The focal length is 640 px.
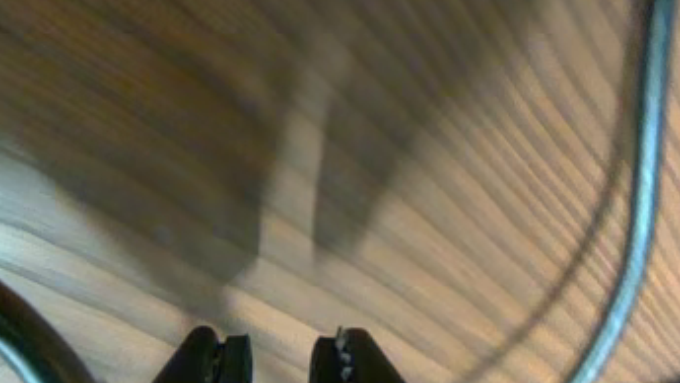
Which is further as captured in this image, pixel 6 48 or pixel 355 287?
pixel 355 287

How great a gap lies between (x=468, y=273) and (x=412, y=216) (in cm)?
2.6

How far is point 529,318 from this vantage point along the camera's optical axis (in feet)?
0.51

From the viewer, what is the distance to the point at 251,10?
0.08m

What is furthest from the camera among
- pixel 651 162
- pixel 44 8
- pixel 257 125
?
pixel 651 162

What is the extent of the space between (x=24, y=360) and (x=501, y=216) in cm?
8.7

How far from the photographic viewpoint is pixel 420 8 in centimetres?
8.7

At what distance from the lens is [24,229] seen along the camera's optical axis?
8.3 cm

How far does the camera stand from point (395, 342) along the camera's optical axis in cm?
13.9

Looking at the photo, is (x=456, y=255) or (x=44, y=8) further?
(x=456, y=255)

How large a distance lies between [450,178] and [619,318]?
0.09 m

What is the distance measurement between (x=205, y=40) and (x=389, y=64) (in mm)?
28

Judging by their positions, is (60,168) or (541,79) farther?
(541,79)

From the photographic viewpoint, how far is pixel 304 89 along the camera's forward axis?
0.288 feet

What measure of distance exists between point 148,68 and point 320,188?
0.04 meters

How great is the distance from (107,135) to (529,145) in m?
0.07

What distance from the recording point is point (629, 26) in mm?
107

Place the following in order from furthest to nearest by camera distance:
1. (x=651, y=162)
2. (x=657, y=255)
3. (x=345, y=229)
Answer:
(x=657, y=255) > (x=651, y=162) > (x=345, y=229)

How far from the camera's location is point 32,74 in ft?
0.23

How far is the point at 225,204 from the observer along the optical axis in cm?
9.5

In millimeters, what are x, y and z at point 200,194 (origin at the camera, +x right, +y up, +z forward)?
(-20, 0, 91)

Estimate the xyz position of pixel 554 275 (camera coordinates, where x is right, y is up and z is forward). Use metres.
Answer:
(0.047, -0.018, 0.149)

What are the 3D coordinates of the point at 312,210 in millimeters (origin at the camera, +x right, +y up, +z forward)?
(-5, -3, 103)
